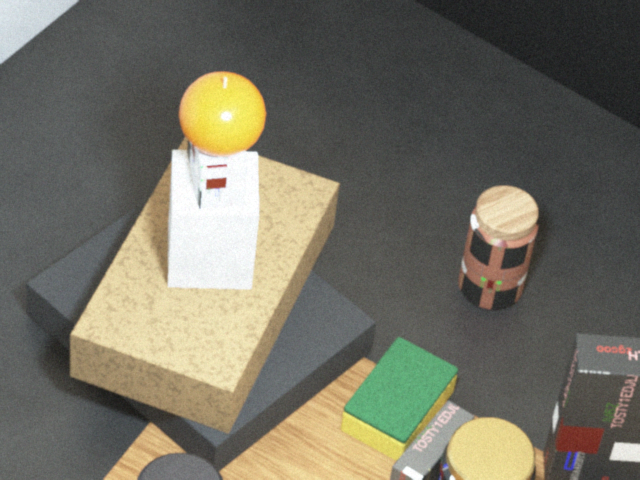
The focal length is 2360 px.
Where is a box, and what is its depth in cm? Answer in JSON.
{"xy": [201, 328], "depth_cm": 202.8}
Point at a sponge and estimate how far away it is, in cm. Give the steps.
Pixel: (398, 398)
Opposite edges: (365, 443), (432, 355)
Size in pixels = sqrt((432 - 365)^2 + (443 - 355)^2) = 111 px
True size ≈ 10.3 cm
Depth = focal length * true size / size in pixels = 2360 * 10.3 / 111 = 219.0 cm
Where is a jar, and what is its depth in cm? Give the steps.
Pixel: (498, 247)
Opposite edges: (467, 239), (530, 255)
Size in pixels = sqrt((530 - 467)^2 + (255 - 239)^2) = 65 px
True size ≈ 5.9 cm
Depth = focal length * true size / size in pixels = 2360 * 5.9 / 65 = 214.2 cm
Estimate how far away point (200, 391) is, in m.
2.004
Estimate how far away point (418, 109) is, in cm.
236.9
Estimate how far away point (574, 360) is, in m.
1.971
